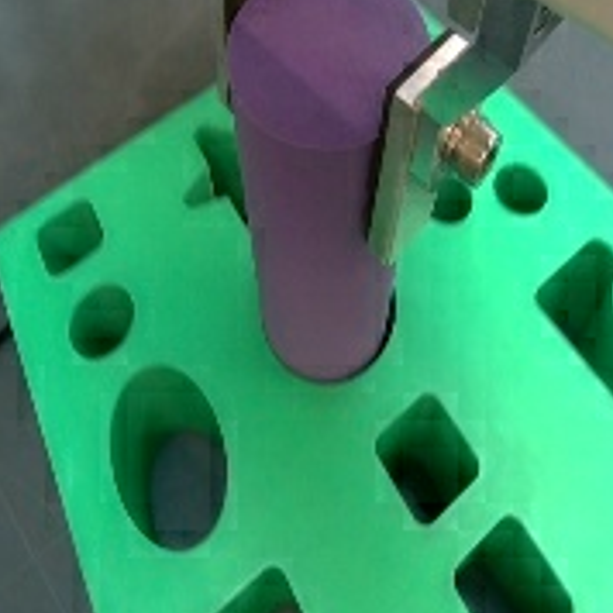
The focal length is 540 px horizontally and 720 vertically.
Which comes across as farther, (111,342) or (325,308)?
(111,342)

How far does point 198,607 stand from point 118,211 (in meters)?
0.13

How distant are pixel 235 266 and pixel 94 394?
6.6cm

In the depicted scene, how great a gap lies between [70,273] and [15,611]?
0.345 feet

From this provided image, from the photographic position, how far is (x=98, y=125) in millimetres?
286

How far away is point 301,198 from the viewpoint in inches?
4.99

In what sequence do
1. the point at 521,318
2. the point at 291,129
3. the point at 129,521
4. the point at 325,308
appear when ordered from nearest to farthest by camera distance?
the point at 291,129
the point at 325,308
the point at 129,521
the point at 521,318

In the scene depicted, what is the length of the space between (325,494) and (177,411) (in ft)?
0.25

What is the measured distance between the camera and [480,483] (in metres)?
0.18

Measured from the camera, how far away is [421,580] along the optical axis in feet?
0.56

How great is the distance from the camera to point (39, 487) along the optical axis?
23.9 cm

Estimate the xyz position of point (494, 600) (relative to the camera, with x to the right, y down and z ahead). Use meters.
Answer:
(0.070, 0.083, 0.211)

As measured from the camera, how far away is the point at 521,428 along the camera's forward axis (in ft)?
0.62

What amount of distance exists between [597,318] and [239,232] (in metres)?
0.15

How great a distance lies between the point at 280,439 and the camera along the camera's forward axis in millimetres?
192

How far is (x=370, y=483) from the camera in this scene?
184 millimetres

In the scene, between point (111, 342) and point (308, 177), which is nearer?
point (308, 177)

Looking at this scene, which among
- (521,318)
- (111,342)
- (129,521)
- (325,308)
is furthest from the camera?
(111,342)

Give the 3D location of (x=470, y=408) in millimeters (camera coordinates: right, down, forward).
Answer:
(57, 26, 193)

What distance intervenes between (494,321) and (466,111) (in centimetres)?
11.4

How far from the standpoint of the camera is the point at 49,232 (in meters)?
0.24

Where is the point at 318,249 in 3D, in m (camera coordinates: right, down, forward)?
(0.003, -0.011, 0.139)

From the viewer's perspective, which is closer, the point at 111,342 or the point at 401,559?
the point at 401,559
